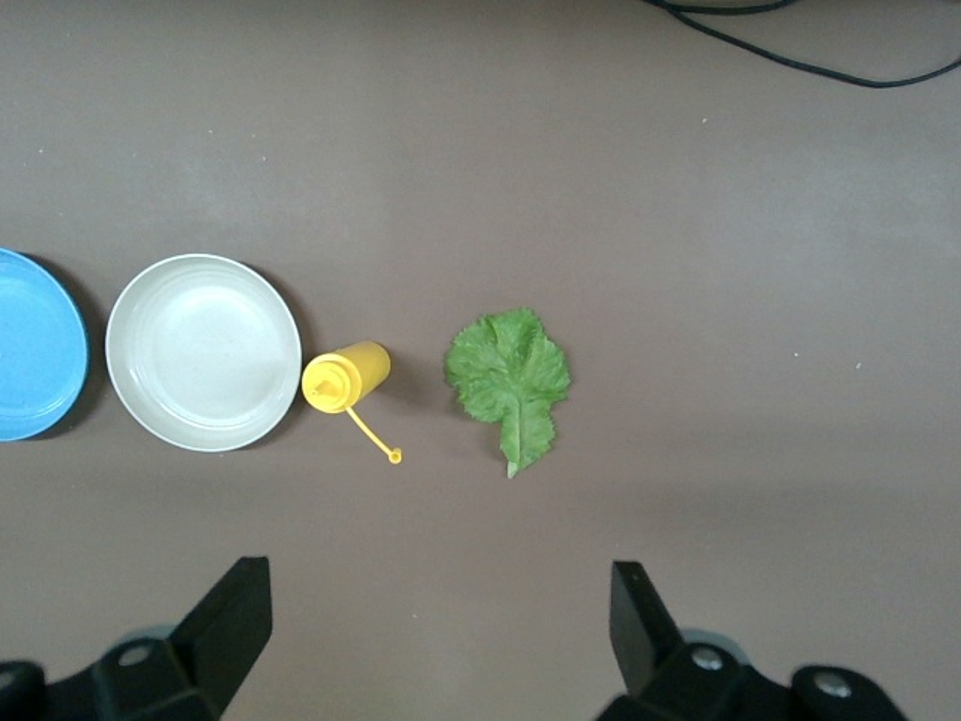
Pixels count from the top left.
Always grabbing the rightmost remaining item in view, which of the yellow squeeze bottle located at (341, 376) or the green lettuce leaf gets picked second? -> the yellow squeeze bottle
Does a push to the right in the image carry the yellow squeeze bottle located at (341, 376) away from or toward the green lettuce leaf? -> toward
